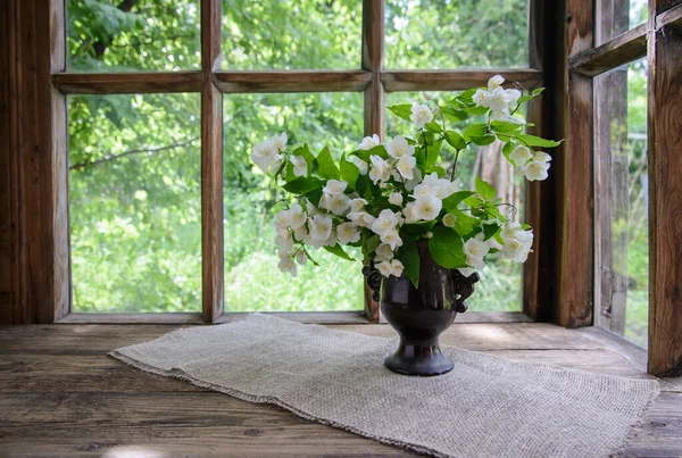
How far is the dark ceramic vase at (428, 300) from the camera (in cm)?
102.1
